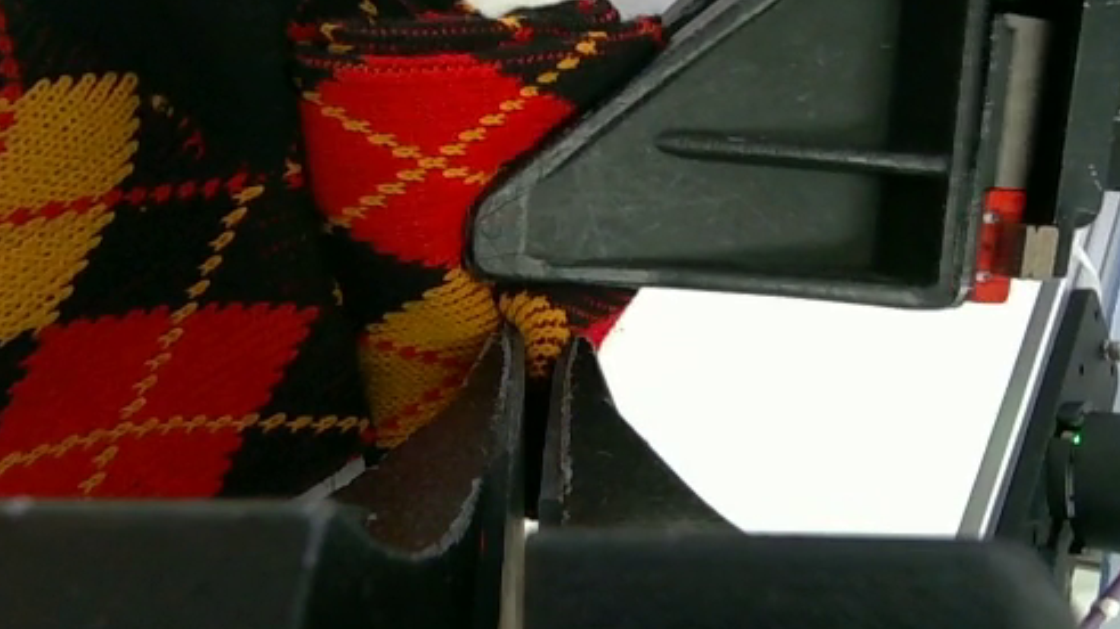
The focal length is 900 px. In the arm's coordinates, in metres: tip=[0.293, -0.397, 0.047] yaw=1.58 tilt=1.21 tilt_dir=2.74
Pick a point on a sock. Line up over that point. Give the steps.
Sock: at (160, 254)
Going straight down, the gripper lands at: (430, 355)
Error right in the picture ≈ -0.055 m
Error up in the picture ≈ 0.013 m
Picture right, in the arm's axes = (cos(yaw), sin(yaw)) = (cos(1.58), sin(1.58)) = (-0.009, 1.000)
Picture up, in the arm's axes = (-sin(yaw), cos(yaw)) = (-1.000, -0.009)
Move = error right * picture right + error up * picture up = -0.055 * (-0.009, 1.000) + 0.013 * (-1.000, -0.009) = (-0.013, -0.055) m
Target = tip + move = (0.293, -0.397) + (-0.013, -0.055) = (0.280, -0.452) m
Distance to move = sqrt((-0.013)^2 + (-0.055)^2) = 0.057 m
Lined up to begin with (within 0.02 m)? 0.057 >= 0.02, so no
